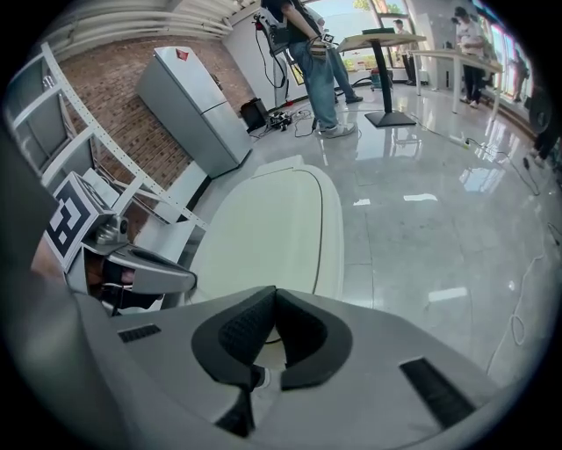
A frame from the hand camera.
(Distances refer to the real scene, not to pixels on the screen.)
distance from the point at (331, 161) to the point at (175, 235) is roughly 1.190 meters
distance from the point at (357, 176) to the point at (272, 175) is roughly 0.631 meters
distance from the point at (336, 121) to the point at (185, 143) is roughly 1.524 meters
